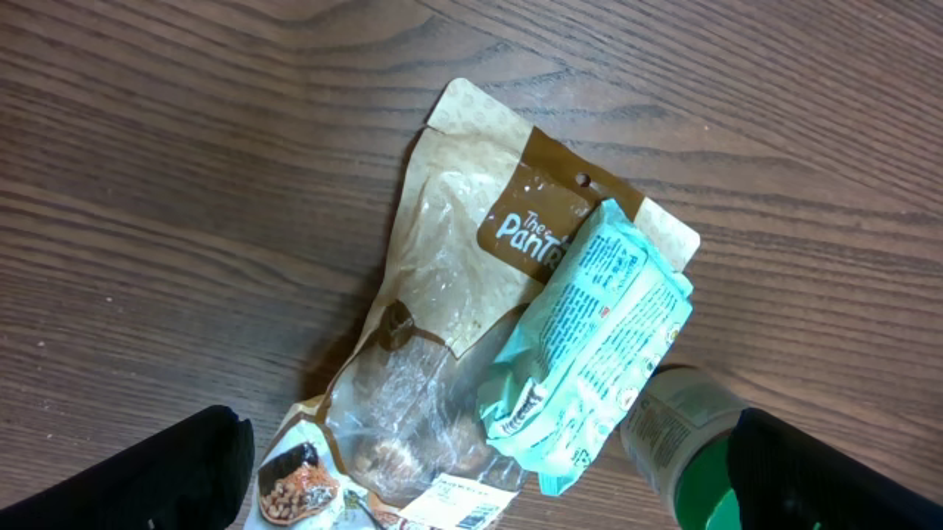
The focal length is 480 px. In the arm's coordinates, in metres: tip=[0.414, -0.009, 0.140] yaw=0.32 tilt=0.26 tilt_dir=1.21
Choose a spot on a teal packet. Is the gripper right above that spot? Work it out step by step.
Teal packet: at (584, 351)
Where the gripper would land: (426, 276)
Offset right in the picture ~ 0.069 m
Offset up in the picture ~ -0.034 m
Picture right, in the arm's axes = (cos(yaw), sin(yaw)) = (cos(0.32), sin(0.32)) = (0.949, 0.315)
Picture up, in the arm's axes = (-sin(yaw), cos(yaw)) = (-0.315, 0.949)
Move = offset right * picture right + offset up * picture up = 0.069 * (0.949, 0.315) + (-0.034) * (-0.315, 0.949) = (0.076, -0.011) m
Goal = tip + move = (0.414, -0.009) + (0.076, -0.011) = (0.490, -0.020) m
Length of the move = sqrt(0.076**2 + (-0.011)**2) = 0.077 m
Lined up (within 0.02 m)? 0.077 >= 0.02, so no
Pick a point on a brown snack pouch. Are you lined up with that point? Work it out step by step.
Brown snack pouch: at (380, 455)
Where the gripper would land: (426, 276)
Offset right in the picture ~ -0.024 m
Offset up in the picture ~ -0.087 m
Picture right, in the arm's axes = (cos(yaw), sin(yaw)) = (cos(0.32), sin(0.32)) = (0.949, 0.315)
Picture up, in the arm's axes = (-sin(yaw), cos(yaw)) = (-0.315, 0.949)
Move = offset right * picture right + offset up * picture up = -0.024 * (0.949, 0.315) + (-0.087) * (-0.315, 0.949) = (0.005, -0.090) m
Goal = tip + move = (0.414, -0.009) + (0.005, -0.090) = (0.419, -0.099) m
Length of the move = sqrt(0.005**2 + (-0.090)**2) = 0.090 m
Lined up (within 0.02 m)? 0.090 >= 0.02, so no
